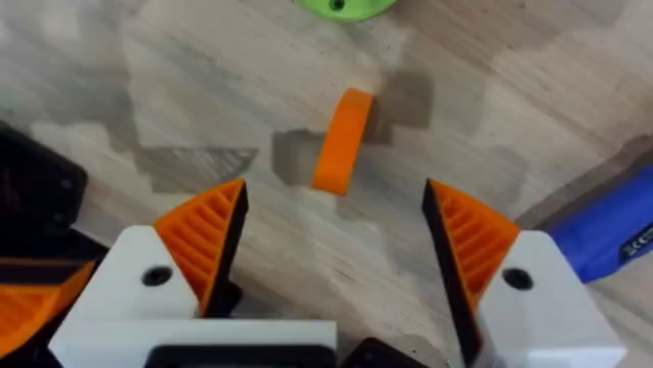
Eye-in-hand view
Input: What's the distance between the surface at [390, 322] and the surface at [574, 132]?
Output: 223 millimeters
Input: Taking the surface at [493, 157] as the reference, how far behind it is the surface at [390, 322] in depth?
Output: 75 millimeters
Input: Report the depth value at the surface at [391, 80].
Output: 265 millimeters
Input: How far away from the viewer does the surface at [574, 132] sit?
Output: 262 millimeters
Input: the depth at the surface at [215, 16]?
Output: 266 millimeters
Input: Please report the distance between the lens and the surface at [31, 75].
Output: 305 millimeters
